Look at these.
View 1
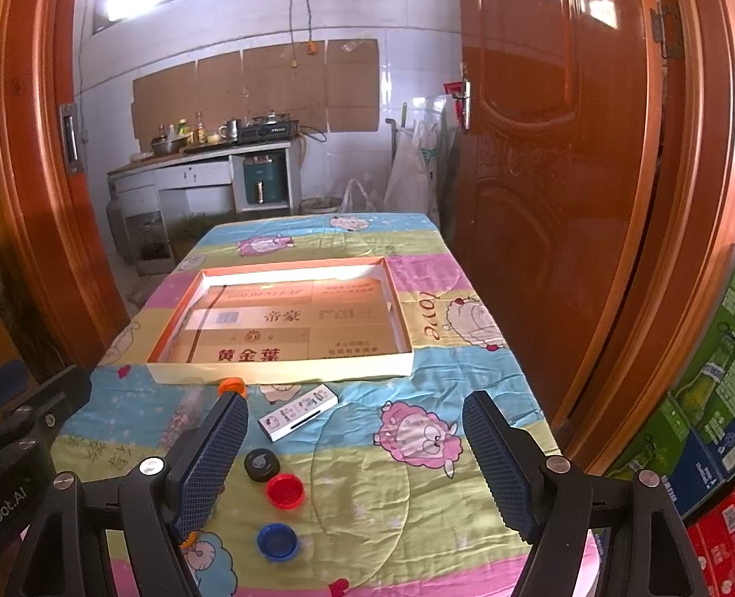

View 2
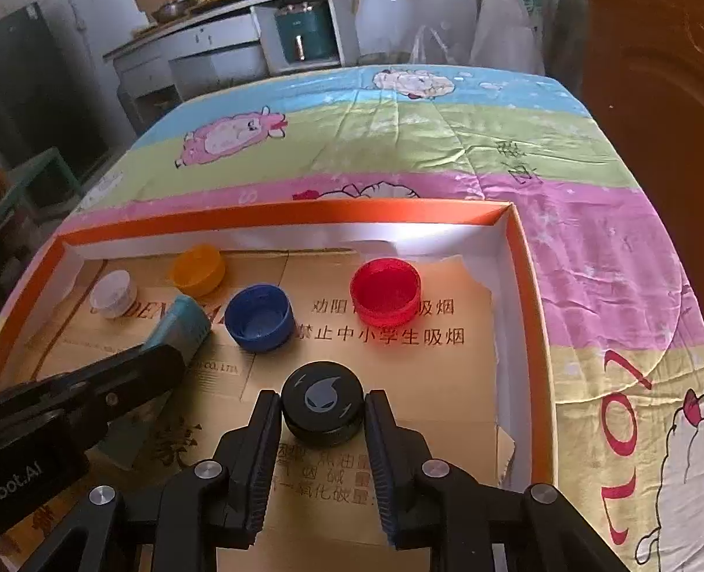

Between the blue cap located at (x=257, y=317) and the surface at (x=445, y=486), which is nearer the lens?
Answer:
surface at (x=445, y=486)
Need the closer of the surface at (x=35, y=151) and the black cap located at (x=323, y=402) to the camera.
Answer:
black cap located at (x=323, y=402)
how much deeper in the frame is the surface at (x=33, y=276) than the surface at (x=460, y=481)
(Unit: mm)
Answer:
108
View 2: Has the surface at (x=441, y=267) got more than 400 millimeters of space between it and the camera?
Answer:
No
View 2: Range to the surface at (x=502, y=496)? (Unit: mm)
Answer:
68
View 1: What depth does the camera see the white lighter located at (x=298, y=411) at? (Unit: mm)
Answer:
306
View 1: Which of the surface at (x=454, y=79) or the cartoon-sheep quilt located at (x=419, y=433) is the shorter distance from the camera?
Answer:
cartoon-sheep quilt located at (x=419, y=433)
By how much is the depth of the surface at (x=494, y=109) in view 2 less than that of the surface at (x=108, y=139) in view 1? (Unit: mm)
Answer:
1580
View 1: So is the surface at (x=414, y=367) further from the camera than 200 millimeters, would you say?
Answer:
Yes
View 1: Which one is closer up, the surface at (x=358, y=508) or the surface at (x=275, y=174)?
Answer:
surface at (x=358, y=508)
